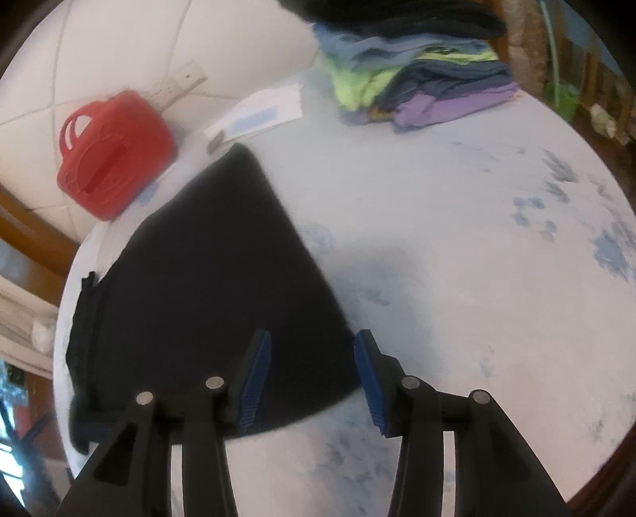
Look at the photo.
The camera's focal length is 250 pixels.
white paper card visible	true
